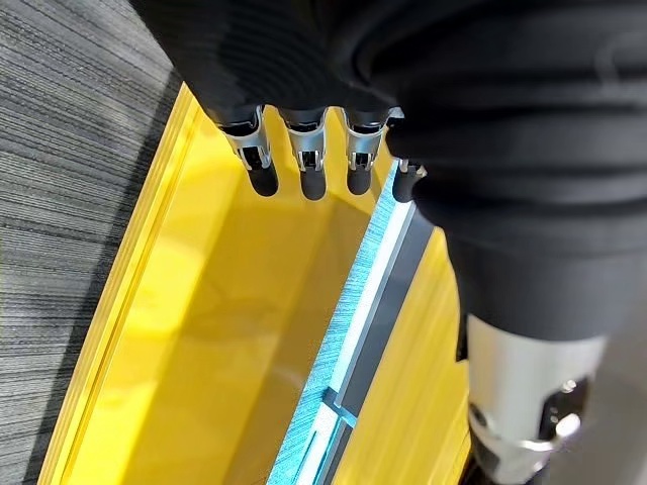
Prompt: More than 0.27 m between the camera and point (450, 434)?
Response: no

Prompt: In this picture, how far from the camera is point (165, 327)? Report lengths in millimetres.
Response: 345

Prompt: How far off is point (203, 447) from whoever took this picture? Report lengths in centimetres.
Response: 44.2

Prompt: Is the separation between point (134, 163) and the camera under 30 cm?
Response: no

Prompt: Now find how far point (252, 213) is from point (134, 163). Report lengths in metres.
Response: 0.183

